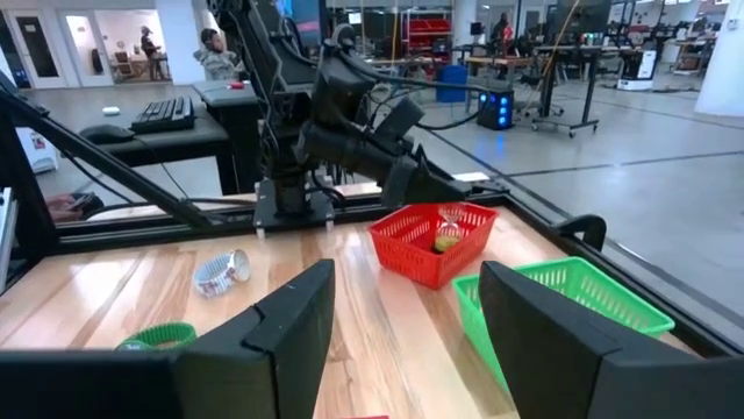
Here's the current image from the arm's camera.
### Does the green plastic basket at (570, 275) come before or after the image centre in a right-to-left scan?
before

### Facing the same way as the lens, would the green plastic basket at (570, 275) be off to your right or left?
right

